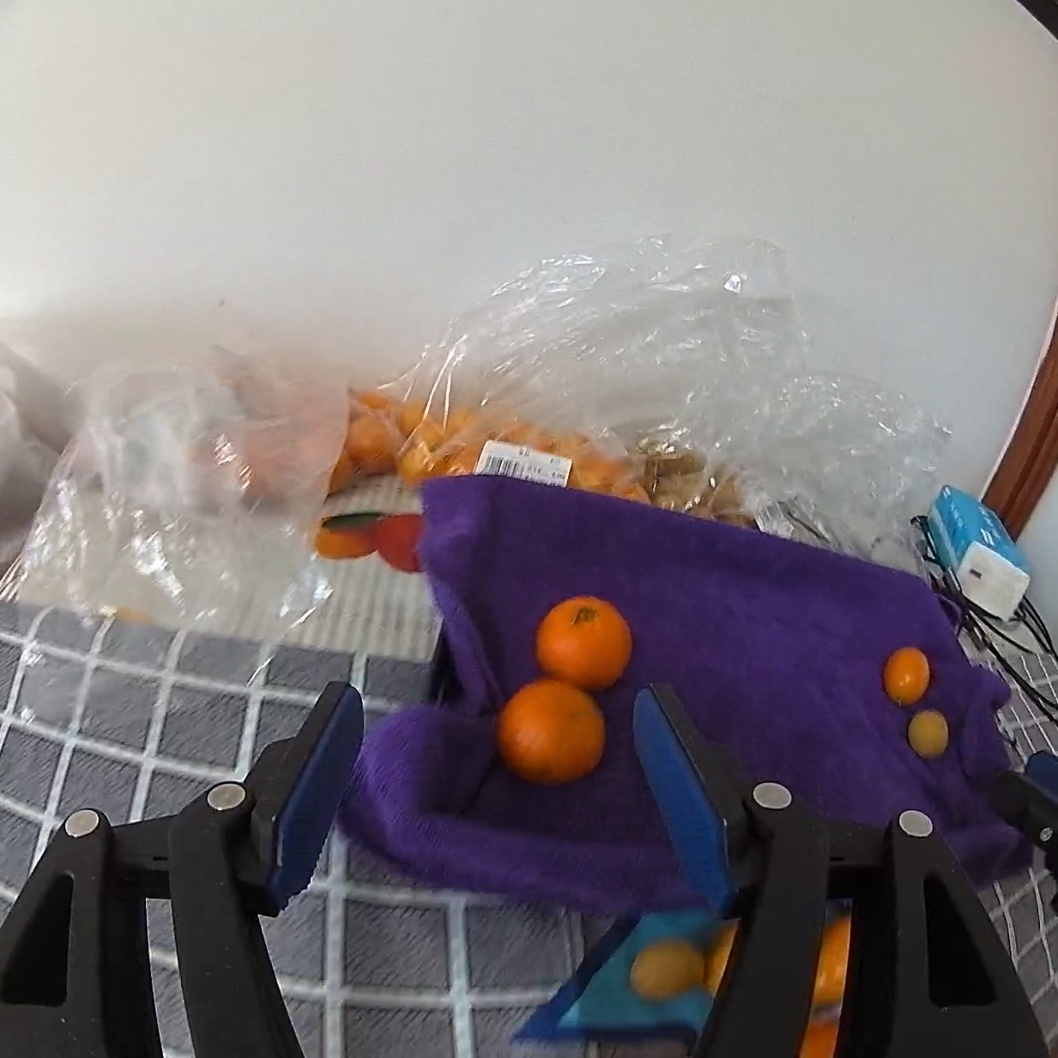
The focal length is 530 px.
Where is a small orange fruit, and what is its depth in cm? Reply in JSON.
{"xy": [585, 636], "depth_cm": 21.5}
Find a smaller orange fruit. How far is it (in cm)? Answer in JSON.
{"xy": [904, 671], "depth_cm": 23.7}
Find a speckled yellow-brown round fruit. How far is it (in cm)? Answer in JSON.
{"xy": [667, 969], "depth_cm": 12.6}
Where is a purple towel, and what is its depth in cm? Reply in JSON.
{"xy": [771, 636], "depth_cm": 27.5}
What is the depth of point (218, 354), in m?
0.28
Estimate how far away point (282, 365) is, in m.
0.37
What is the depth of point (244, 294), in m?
0.34
